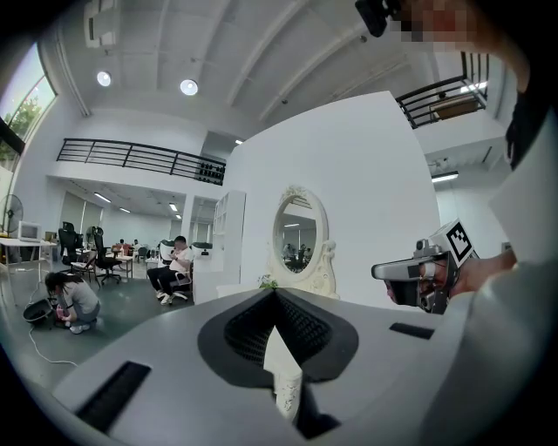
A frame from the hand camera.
[request] Please identify which of the surface at (221,217) and the surface at (236,254) is nearest the camera. Answer in a sentence.
[reply] I'd say the surface at (236,254).
[request] What is the range offset of the surface at (350,158) behind the surface at (376,185)? Answer in a sentence.
[reply] The surface at (350,158) is 0.12 meters farther back.
[request] the surface at (223,109) further than 9 meters from cam
Write 1 for yes and 0 for no.
[reply] 0
[request] Find the depth of the surface at (222,226). Answer in a sentence.
[reply] The camera is 1.86 meters from the surface at (222,226).
